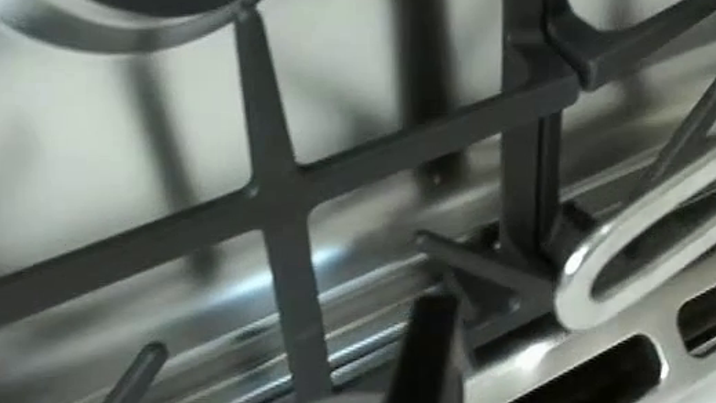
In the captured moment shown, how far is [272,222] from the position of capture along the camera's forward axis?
0.975 ft

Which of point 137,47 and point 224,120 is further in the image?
point 224,120

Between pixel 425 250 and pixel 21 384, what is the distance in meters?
0.143

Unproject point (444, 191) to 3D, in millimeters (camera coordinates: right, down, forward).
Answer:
(33, -4, 385)

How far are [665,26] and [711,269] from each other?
136 mm

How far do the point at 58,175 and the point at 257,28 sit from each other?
0.119 metres

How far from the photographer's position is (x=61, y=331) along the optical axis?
1.082ft

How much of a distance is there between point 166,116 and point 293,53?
47 mm

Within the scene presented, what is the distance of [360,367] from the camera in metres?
0.361

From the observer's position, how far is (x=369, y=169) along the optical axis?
303 mm

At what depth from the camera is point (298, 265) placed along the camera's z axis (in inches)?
12.25

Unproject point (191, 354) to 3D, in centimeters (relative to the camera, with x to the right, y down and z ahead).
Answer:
(-5.5, 5.2, 35.8)

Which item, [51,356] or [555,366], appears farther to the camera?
[555,366]

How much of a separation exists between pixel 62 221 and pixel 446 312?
9.38 inches

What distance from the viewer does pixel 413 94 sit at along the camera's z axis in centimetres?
38.3

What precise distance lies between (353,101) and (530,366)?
123mm

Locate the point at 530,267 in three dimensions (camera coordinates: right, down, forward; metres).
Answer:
(0.066, 0.025, 0.385)

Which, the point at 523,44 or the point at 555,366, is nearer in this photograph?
the point at 523,44

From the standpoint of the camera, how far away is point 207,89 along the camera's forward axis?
35.3 centimetres

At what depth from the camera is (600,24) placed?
0.384 meters

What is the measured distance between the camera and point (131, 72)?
340 mm
